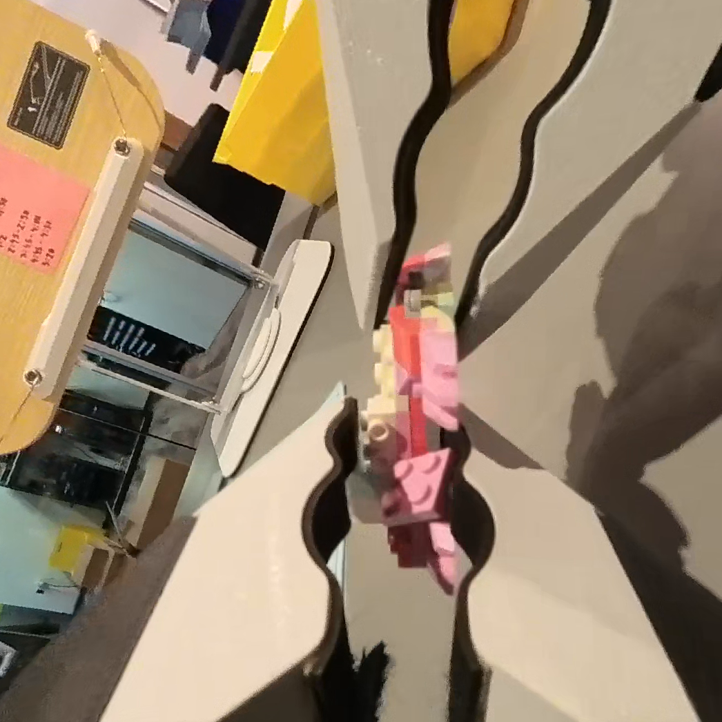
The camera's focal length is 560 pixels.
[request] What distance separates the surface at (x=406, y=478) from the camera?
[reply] 111mm
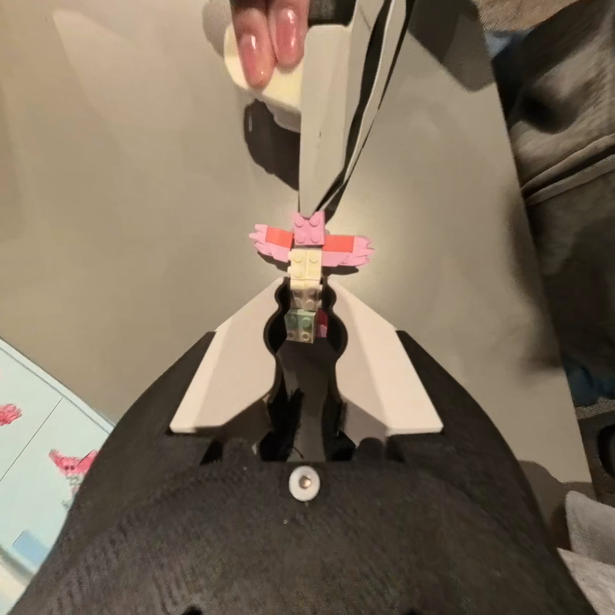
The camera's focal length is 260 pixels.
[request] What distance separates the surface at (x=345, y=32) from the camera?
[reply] 84mm
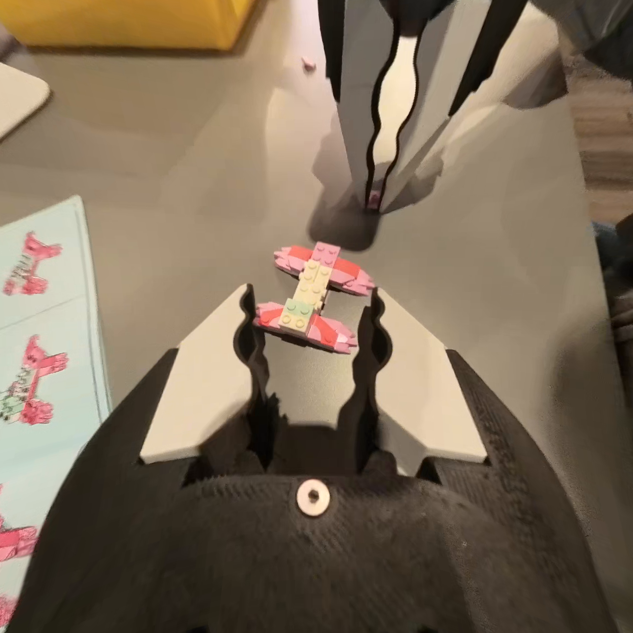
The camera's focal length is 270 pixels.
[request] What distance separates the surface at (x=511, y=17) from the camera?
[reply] 114mm
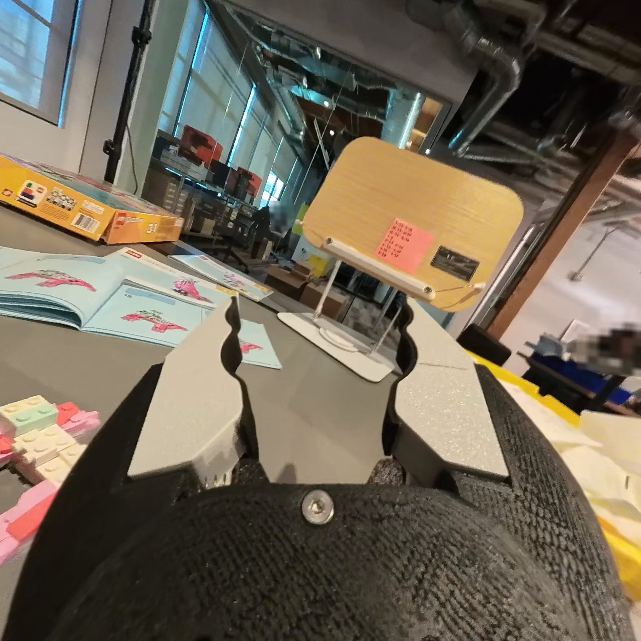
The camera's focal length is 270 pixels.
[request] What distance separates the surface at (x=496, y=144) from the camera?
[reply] 3126mm
